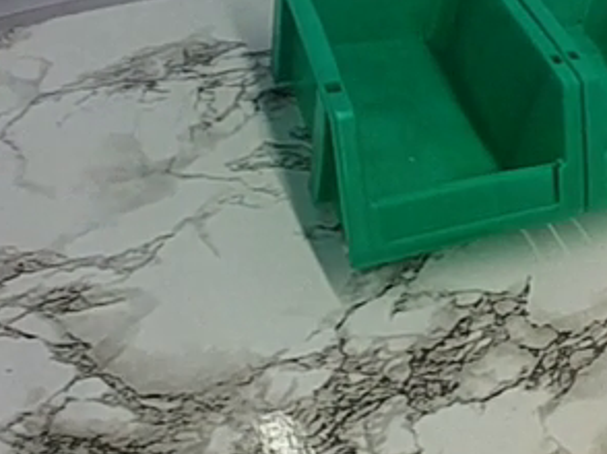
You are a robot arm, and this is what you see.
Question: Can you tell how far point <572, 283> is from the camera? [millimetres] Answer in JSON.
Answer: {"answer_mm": 330}

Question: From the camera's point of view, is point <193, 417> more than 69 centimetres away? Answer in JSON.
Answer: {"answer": false}

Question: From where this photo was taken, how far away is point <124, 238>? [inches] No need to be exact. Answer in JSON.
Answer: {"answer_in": 13}

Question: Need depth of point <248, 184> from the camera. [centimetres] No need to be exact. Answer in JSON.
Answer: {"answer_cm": 36}

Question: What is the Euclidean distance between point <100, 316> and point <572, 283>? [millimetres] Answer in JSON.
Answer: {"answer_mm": 227}

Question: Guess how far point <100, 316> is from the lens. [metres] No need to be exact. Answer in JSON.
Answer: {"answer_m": 0.31}

